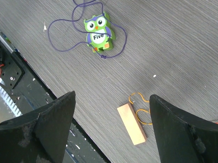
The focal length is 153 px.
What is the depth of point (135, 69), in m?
0.29
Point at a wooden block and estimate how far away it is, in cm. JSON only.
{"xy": [132, 123], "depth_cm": 27.9}
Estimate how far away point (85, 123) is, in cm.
33.2
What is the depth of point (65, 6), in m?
0.34
